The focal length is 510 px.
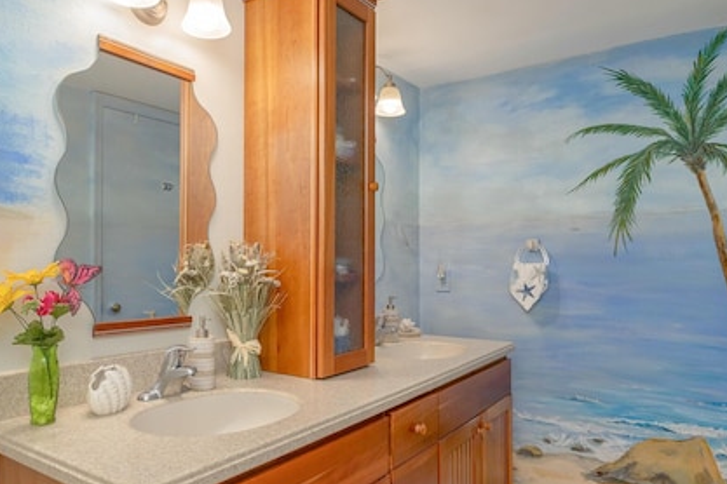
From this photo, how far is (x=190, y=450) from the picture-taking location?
0.99 m

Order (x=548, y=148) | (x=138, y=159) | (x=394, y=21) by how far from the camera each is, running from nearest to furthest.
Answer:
(x=138, y=159) < (x=394, y=21) < (x=548, y=148)

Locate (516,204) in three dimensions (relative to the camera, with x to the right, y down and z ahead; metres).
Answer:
(0.78, -0.19, 2.75)

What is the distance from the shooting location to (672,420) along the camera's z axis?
237cm

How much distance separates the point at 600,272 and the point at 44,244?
7.63ft

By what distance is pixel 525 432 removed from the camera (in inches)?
104

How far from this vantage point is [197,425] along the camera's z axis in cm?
142

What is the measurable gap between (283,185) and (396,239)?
1.16 metres

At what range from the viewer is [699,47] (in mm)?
2433

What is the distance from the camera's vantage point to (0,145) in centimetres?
118

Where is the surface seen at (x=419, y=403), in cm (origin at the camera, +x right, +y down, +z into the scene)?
(17, 52, 164)

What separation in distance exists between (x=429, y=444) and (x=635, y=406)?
4.18 feet

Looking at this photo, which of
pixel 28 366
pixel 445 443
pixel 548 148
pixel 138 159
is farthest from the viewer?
pixel 548 148

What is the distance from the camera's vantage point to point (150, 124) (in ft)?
5.06

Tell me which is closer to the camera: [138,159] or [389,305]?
[138,159]

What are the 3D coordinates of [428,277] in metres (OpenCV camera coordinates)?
(0.36, 0.21, 2.97)

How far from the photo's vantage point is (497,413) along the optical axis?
7.42ft

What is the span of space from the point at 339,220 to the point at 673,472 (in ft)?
6.28

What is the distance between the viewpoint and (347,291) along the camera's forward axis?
185 centimetres

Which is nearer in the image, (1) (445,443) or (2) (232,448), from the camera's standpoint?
(2) (232,448)

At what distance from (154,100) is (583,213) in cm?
201

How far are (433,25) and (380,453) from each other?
1778 mm
